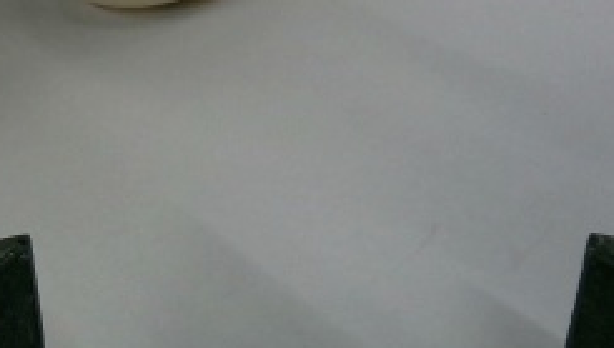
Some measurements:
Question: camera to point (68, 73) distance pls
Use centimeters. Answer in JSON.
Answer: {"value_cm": 17.4}

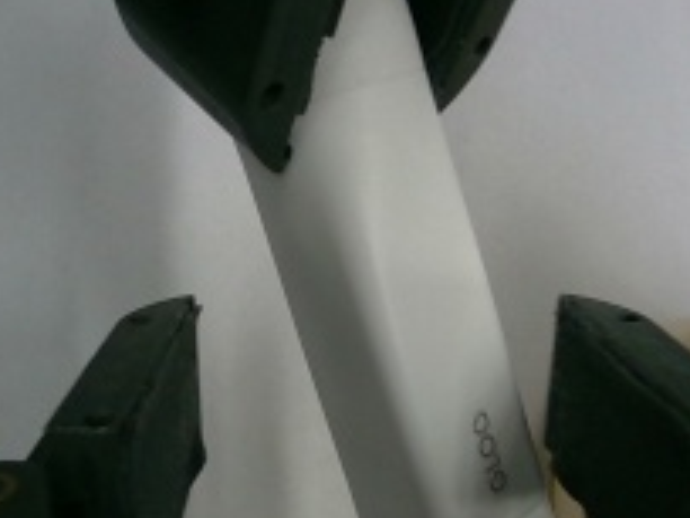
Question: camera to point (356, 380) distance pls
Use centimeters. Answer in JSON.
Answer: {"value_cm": 8.6}

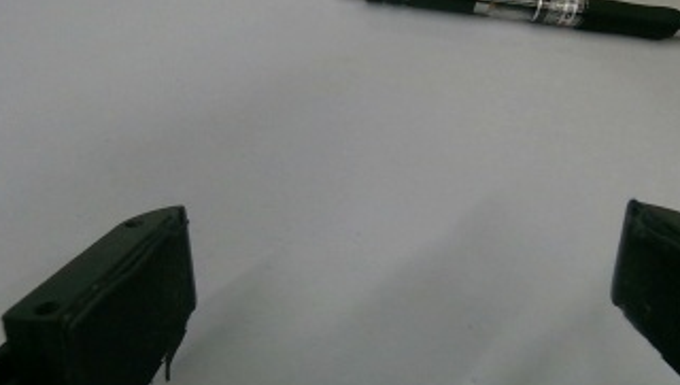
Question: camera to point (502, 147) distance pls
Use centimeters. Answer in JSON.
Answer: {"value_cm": 14.9}

